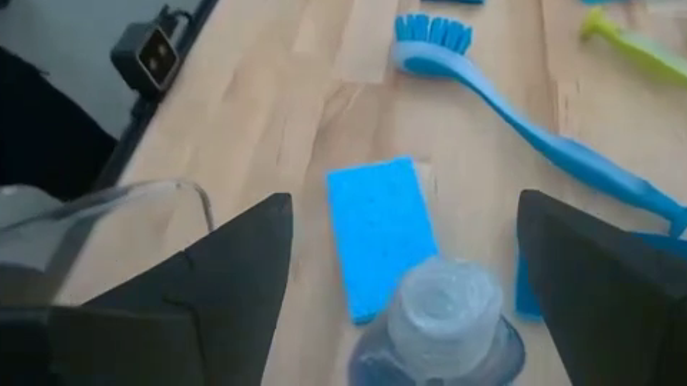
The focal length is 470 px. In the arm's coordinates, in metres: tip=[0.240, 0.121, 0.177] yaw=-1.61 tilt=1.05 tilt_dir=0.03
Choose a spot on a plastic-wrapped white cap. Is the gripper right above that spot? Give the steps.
Plastic-wrapped white cap: at (445, 308)
Spot straight below the gripper: (412, 262)
Gap right in the image ≈ 0.009 m
Gap up in the image ≈ -0.014 m
Image right, in the arm's axes = (cos(yaw), sin(yaw)) = (cos(-1.61), sin(-1.61)) = (-0.039, -0.999)
Image up, in the arm's axes = (-sin(yaw), cos(yaw)) = (0.999, -0.039)
Move = gap right × image right + gap up × image up = 0.009 × (-0.039, -0.999) + (-0.014) × (0.999, -0.039) = (-0.014, -0.008) m
New position = tip + move = (0.240, 0.121) + (-0.014, -0.008) = (0.226, 0.113) m
Length of the move = √((-0.014)² + (-0.008)²) = 0.016 m
Lined up (within 0.02 m)? 0.016 < 0.02, so yes
